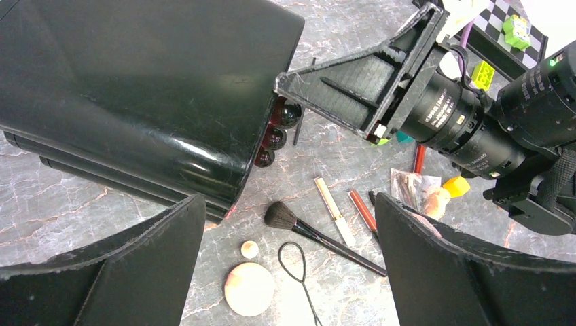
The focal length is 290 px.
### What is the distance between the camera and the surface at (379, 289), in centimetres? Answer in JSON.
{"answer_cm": 40.7}

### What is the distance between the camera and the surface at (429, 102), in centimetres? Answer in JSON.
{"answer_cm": 22.7}

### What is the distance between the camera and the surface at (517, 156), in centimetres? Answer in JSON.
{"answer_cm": 23.4}

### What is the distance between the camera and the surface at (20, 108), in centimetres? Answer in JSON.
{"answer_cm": 18.2}

